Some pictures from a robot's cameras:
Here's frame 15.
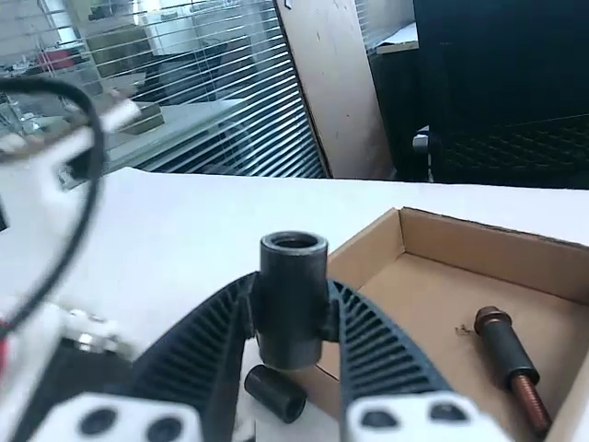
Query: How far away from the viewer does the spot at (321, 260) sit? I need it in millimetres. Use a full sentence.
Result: In camera coordinates, the spot at (321, 260) has a depth of 112 mm.
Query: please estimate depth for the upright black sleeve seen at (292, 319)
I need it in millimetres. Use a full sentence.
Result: From the viewpoint of this photo, the upright black sleeve seen at (292, 319) is 112 mm away.
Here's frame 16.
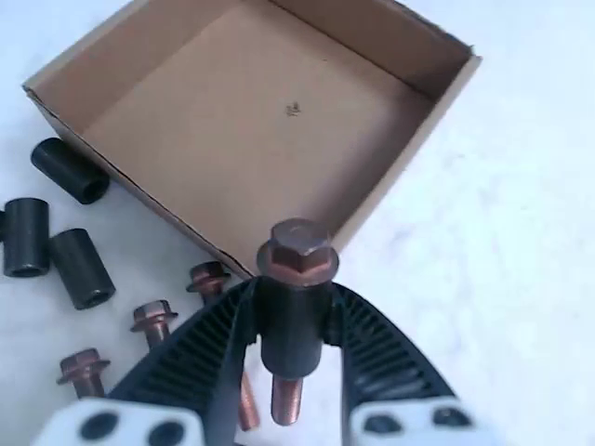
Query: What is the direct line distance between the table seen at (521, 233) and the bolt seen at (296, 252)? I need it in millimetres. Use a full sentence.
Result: The table seen at (521, 233) and the bolt seen at (296, 252) are 172 mm apart.
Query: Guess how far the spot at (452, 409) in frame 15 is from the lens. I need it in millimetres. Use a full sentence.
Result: From where the picture was taken, the spot at (452, 409) in frame 15 is about 79 mm away.
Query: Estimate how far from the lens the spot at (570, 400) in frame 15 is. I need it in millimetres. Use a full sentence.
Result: Looking through the camera, the spot at (570, 400) in frame 15 is about 171 mm away.
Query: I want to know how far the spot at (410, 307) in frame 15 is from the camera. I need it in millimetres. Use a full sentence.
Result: The range from the camera to the spot at (410, 307) in frame 15 is 286 mm.
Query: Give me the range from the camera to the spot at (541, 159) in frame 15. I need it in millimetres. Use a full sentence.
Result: Along the camera's viewing axis, the spot at (541, 159) in frame 15 is 696 mm out.
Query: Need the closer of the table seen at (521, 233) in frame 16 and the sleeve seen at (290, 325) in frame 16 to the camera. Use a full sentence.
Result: Between the table seen at (521, 233) in frame 16 and the sleeve seen at (290, 325) in frame 16, the one that comes first in depth is the sleeve.
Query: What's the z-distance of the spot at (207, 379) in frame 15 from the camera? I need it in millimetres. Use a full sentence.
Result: By my estimate, the spot at (207, 379) in frame 15 is 87 mm from the camera.
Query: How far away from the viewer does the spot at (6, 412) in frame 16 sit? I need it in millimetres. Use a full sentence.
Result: Relative to the camera, the spot at (6, 412) in frame 16 sits at a depth of 176 mm.
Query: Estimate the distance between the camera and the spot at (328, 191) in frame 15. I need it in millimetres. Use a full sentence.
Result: By my estimate, the spot at (328, 191) in frame 15 is 479 mm from the camera.
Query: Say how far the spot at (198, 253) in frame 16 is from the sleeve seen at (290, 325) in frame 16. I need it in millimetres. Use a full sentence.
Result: The estimated distance from the sleeve seen at (290, 325) in frame 16 to the spot at (198, 253) in frame 16 is 105 mm.
